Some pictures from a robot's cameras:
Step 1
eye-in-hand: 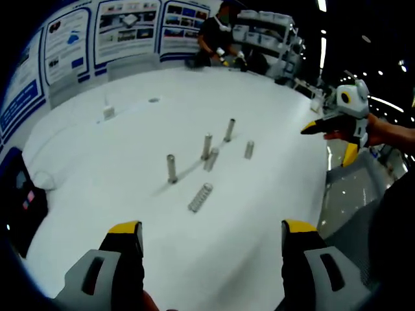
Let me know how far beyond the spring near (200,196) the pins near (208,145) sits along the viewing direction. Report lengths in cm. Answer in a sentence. The depth gap between the spring near (200,196) and the farther pins near (208,145) is 3.4 cm.
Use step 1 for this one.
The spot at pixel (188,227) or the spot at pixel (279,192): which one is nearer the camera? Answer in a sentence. In the depth comparison of the spot at pixel (188,227) and the spot at pixel (279,192), the closer one is the spot at pixel (188,227).
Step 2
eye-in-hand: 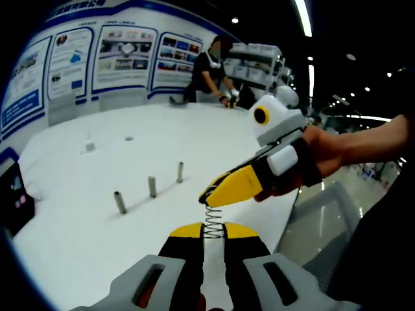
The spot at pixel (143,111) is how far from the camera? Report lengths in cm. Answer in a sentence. Seen from the camera, the spot at pixel (143,111) lies at a depth of 83.4 cm.
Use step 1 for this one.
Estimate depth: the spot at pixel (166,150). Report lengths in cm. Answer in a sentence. The spot at pixel (166,150) sits 27.3 cm from the camera.
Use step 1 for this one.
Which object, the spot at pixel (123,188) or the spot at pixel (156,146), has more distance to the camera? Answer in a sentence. From the camera's viewpoint, the farther of the spot at pixel (123,188) and the spot at pixel (156,146) is the spot at pixel (156,146).
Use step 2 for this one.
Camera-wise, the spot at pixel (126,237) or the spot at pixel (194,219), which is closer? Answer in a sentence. Of the spot at pixel (194,219) and the spot at pixel (126,237), the one nearer the lens is the spot at pixel (126,237).
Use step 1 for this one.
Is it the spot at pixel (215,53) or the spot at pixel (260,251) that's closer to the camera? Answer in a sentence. Of the spot at pixel (215,53) and the spot at pixel (260,251), nearest the camera position is the spot at pixel (260,251).
